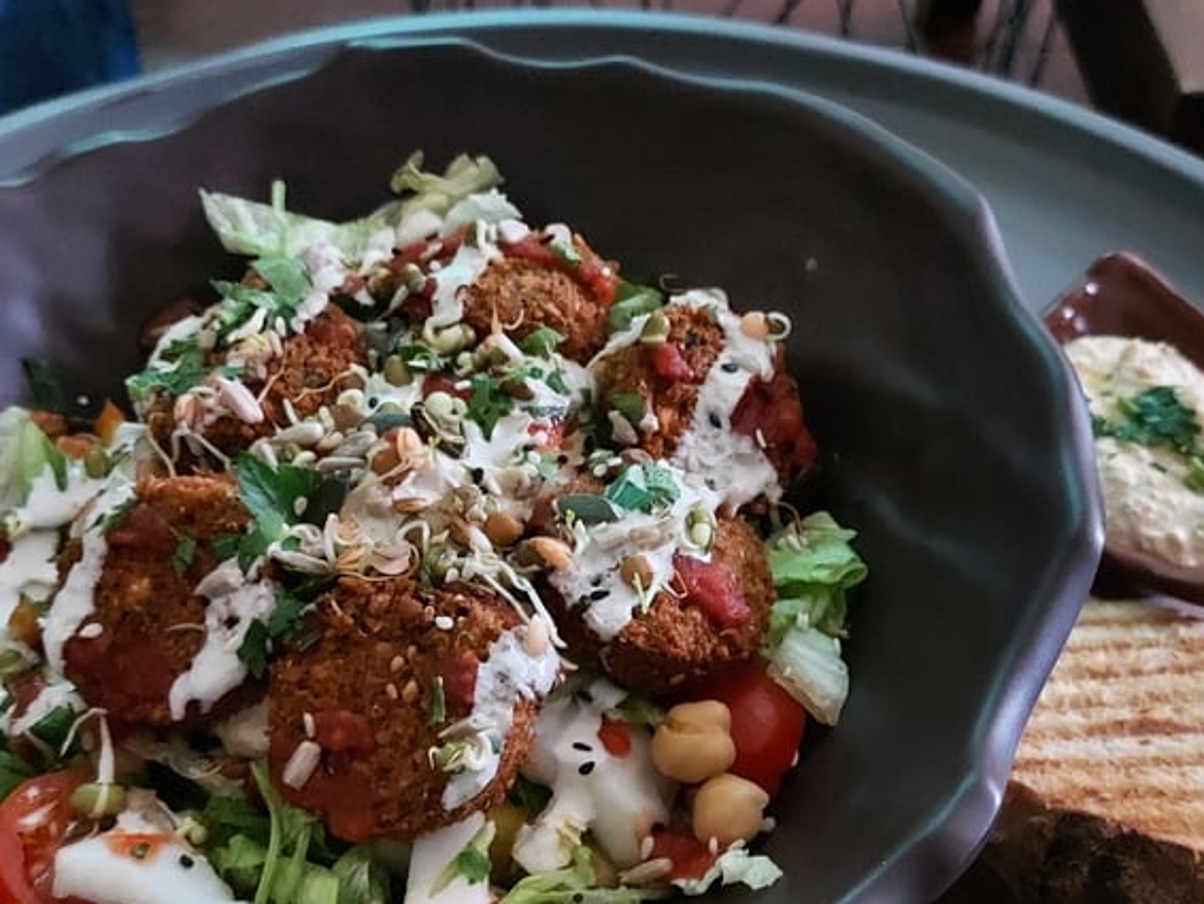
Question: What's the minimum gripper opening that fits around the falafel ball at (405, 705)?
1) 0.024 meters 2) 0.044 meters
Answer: 2) 0.044 meters

